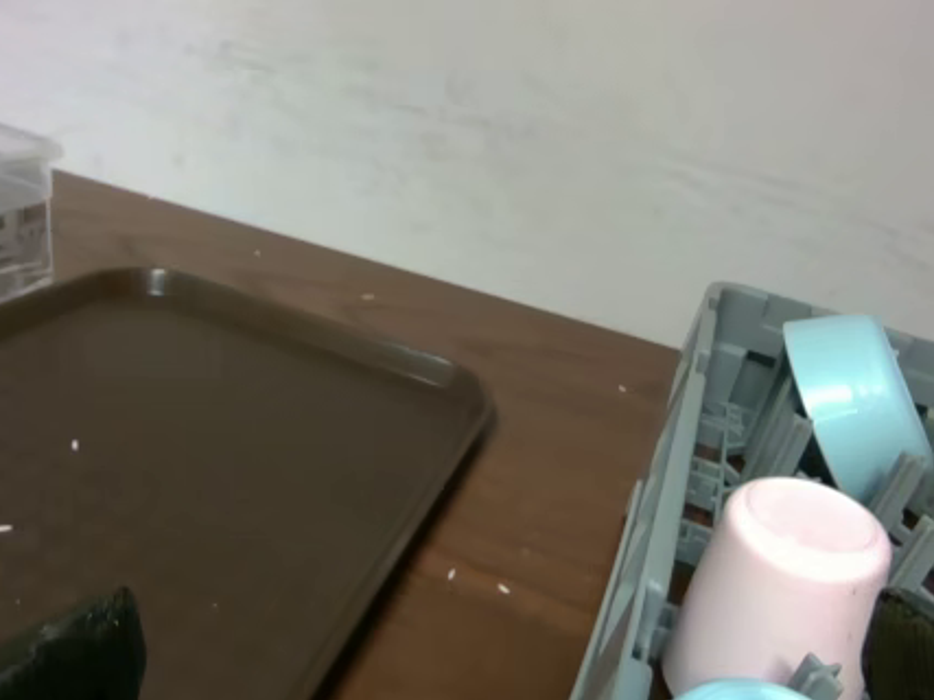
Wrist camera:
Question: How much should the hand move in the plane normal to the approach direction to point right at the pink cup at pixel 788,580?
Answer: right 9.1 cm; down 8.2 cm

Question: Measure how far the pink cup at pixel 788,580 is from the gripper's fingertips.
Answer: about 16.7 cm

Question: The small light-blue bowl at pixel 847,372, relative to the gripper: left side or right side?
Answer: right

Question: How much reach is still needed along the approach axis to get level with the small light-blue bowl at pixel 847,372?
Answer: about 27.4 cm

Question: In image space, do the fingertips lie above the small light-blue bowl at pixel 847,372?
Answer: no

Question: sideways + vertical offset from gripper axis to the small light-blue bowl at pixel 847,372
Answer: right 17.8 cm; down 7.6 cm

